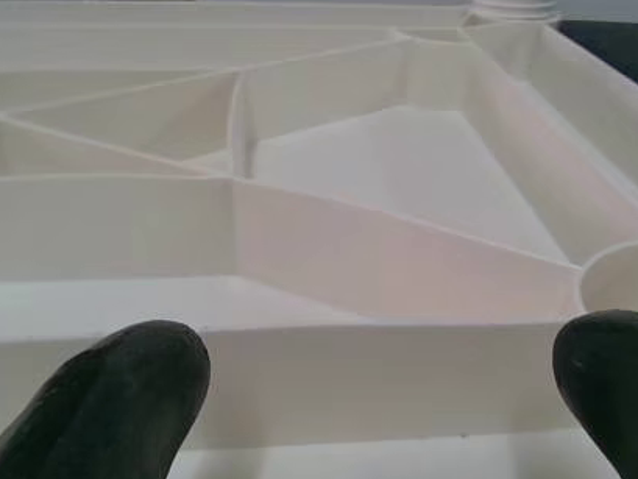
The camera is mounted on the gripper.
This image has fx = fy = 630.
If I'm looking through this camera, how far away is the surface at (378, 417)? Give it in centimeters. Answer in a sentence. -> The camera is 13.1 cm from the surface at (378, 417).
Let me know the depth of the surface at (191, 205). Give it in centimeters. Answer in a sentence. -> The camera is 17.2 cm from the surface at (191, 205).
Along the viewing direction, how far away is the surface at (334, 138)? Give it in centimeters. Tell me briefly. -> Maybe 27.0 cm.
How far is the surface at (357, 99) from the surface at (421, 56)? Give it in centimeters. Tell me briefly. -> About 3.7 cm apart.
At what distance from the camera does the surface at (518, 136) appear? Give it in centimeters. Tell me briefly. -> 24.0 cm.
